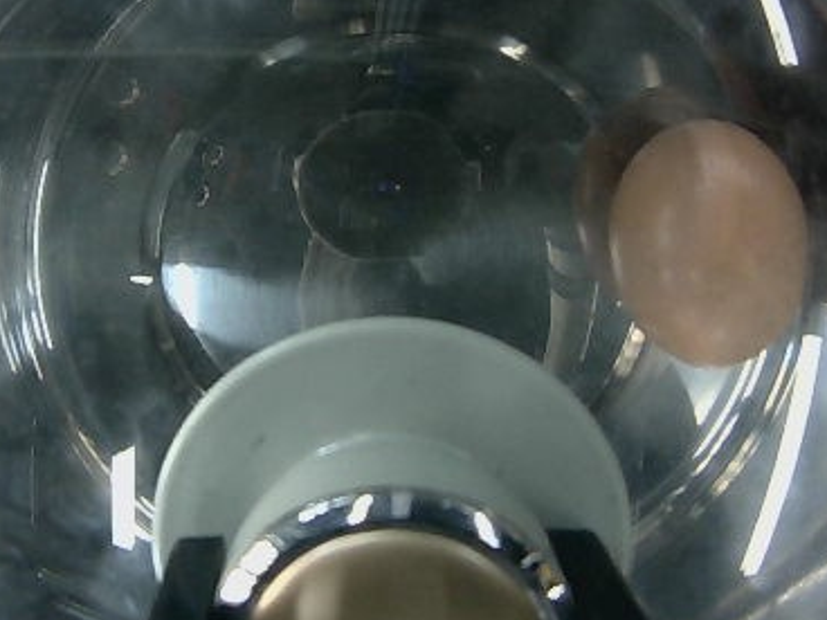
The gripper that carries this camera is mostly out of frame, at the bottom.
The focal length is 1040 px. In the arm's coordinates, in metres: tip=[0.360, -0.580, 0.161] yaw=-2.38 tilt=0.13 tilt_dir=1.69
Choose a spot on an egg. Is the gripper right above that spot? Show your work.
Egg: pixel (706, 219)
Spot straight below the gripper: (382, 592)
Offset right in the image ≈ 0.068 m
Offset up in the image ≈ 0.043 m
Image right, in the arm's axes = (cos(yaw), sin(yaw)) = (cos(-2.38), sin(-2.38)) = (-0.724, -0.690)
Image up, in the arm's axes = (-sin(yaw), cos(yaw)) = (0.690, -0.724)
Move = offset right * image right + offset up * image up = 0.068 * (-0.724, -0.690) + 0.043 * (0.690, -0.724) = (-0.020, -0.078) m
Goal = tip + move = (0.360, -0.580) + (-0.020, -0.078) = (0.340, -0.658) m
Distance to move = sqrt((-0.020)^2 + (-0.078)^2) = 0.081 m
Lined up (within 0.02 m)? 0.081 >= 0.02, so no
